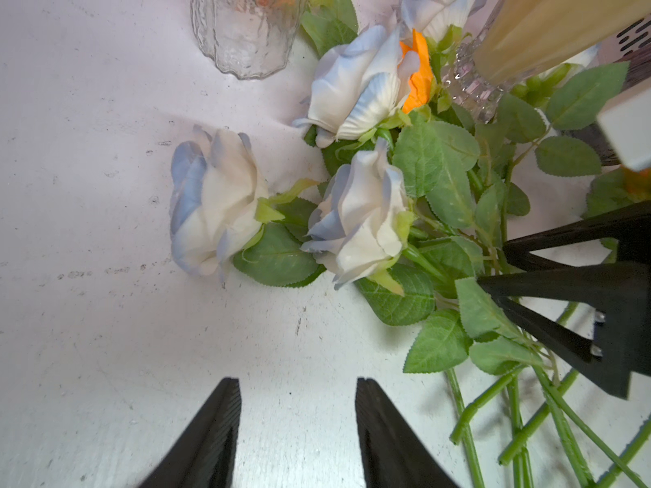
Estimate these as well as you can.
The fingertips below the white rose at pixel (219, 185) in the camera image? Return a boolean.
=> True.
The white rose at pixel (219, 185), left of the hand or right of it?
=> Left for the white rose at pixel (219, 185).
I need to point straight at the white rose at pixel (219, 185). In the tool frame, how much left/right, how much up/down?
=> Move 3.4 cm left and 5.3 cm up.
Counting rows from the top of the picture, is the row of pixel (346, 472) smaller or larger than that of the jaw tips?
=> The row number is larger for pixel (346, 472).
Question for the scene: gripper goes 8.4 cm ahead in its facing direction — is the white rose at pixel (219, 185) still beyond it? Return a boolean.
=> False
